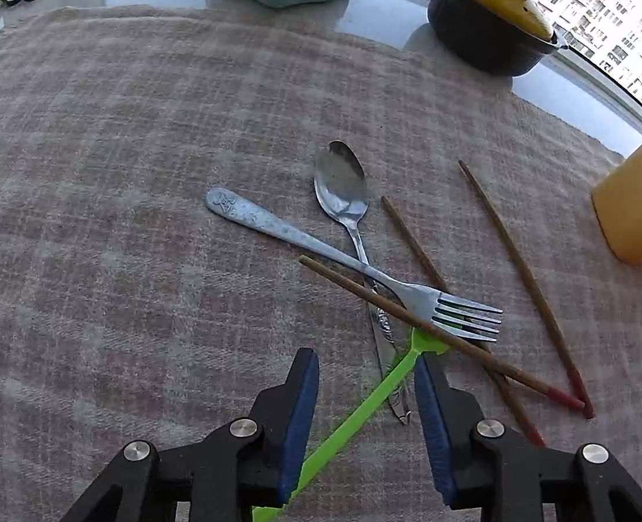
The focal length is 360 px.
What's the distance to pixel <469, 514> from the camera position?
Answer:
15.2 centimetres
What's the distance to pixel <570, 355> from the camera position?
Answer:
21.0 centimetres
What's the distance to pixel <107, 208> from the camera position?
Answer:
17.8 centimetres
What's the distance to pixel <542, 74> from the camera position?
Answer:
40.4 centimetres
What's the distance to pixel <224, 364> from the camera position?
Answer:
16.2 centimetres
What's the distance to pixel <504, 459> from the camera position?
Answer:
5.9 centimetres
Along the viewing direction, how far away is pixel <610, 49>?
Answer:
155.0 centimetres
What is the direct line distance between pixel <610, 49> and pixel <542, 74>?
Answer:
234.1 centimetres
